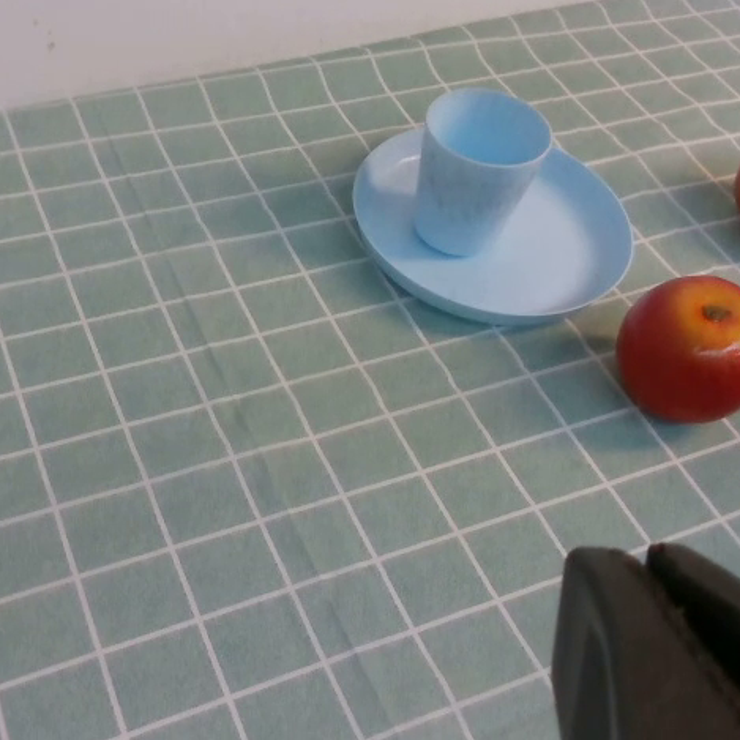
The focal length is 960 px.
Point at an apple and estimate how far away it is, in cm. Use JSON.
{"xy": [693, 346], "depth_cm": 51.9}
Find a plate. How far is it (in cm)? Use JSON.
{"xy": [557, 262], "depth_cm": 62.5}
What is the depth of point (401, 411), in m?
0.547
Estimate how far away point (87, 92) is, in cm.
69.7
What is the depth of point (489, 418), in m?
0.550
